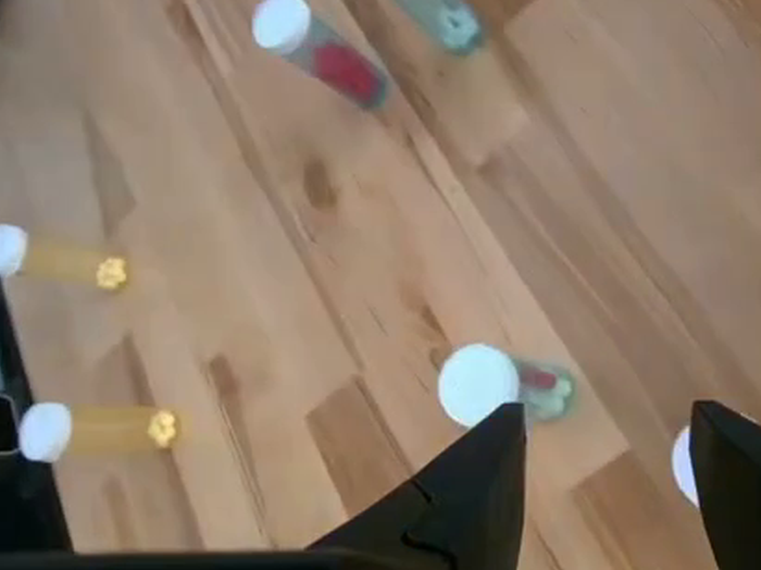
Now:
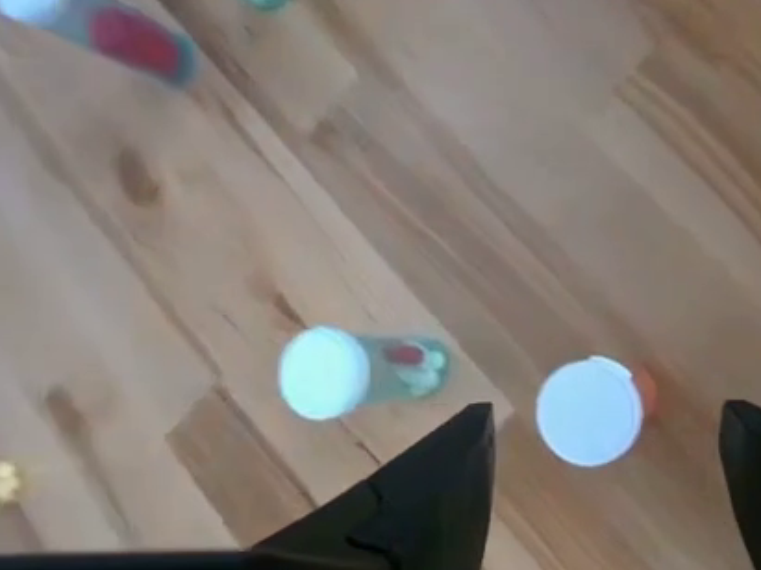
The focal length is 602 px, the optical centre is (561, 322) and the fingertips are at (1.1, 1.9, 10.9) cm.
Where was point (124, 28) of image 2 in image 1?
[341, 60]
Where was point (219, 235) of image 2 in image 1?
[382, 245]
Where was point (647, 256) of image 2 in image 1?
out of view
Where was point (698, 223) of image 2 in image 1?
out of view
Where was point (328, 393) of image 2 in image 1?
[479, 404]
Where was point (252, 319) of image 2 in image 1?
[399, 323]
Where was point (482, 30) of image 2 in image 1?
[650, 95]
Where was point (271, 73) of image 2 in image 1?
[453, 109]
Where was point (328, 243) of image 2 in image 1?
[479, 266]
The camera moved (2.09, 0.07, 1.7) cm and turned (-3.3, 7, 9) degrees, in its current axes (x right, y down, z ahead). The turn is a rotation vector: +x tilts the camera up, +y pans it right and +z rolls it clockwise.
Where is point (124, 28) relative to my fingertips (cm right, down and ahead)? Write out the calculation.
In image 1: (341, 60)
Lens distortion: small
With the camera's turn undone = (341, 60) rotated by (3.3, -7, -9) degrees = (201, 48)
Shift in x = 201 − 124 = 77 px
Pixels from centre = 201 − 561 = -360 px
Depth = (focal length × move right − pixels from centre × move ahead) ÷ shift = (602 × 2.09 − (-360) × 1.7) ÷ 77 = (1258.18 − (-612)) ÷ 77 = 1870.18 ÷ 77 = 24.3 cm
Right of the camera ≈ -17.9 cm
Down from the camera ≈ -12.0 cm
From the fingertips = (right, down, depth) − fingertips = (-17.9, -12.0, 24.3) − (1.1, 1.9, 10.9) = (-19.0, -13.9, 13.4) cm
Would closing now pinch that exact spot? no
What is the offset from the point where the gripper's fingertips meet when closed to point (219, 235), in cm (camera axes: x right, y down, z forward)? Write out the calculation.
In image 1: (382, 245)
Lens distortion: small
With the camera's turn undone = (382, 245) rotated by (3.3, -7, -9) degrees = (284, 242)
Shift in x = 284 − 219 = 65 px
Pixels from centre = 284 − 561 = -277 px
Depth = (focal length × move right − pixels from centre × move ahead) ÷ shift = (602 × 2.09 − (-277) × 1.7) ÷ 65 = (1258.18 − (-470.9)) ÷ 65 = 1729.08 ÷ 65 = 26.6 cm
Right of the camera = (x − centre x) × depth ÷ focal length = (219 − 561) × 26.6 ÷ 602 = -15.1 cm
Down from the camera = (y − centre y) × depth ÷ focal length = (235 − 322) × 26.6 ÷ 602 = -3.8 cm
From the fingertips = (right, down, depth) − fingertips = (-15.1, -3.8, 26.6) − (1.1, 1.9, 10.9) = (-16.2, -5.7, 15.7) cm
Would closing now pinch that exact spot? no
